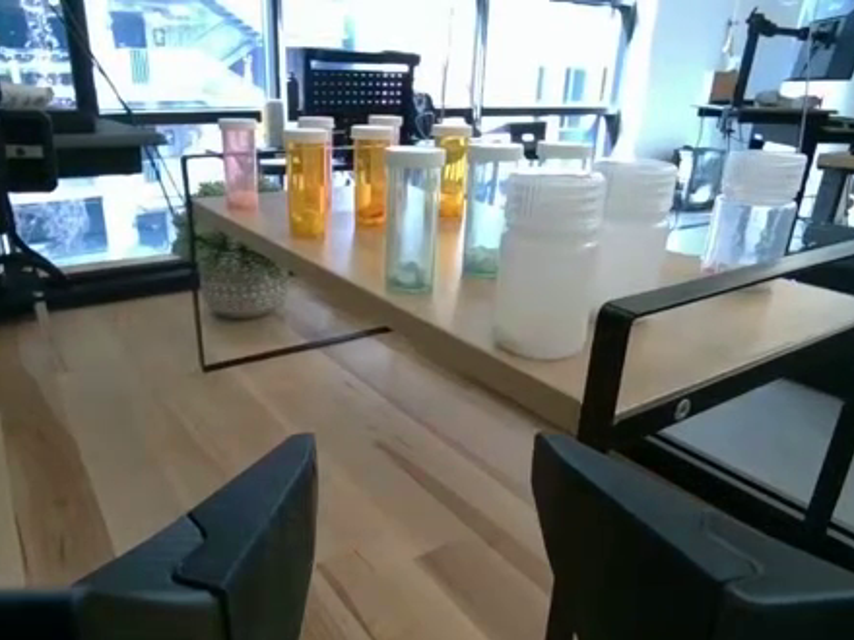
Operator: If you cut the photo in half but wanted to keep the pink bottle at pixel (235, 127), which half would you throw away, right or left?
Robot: right
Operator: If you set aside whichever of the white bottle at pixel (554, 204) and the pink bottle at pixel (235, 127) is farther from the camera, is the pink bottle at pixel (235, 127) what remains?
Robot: no
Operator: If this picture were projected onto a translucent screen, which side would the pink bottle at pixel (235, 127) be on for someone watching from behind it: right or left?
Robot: right
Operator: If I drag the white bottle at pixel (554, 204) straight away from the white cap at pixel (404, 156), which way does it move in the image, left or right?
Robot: right
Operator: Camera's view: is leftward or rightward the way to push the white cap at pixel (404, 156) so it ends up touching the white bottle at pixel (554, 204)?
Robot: rightward
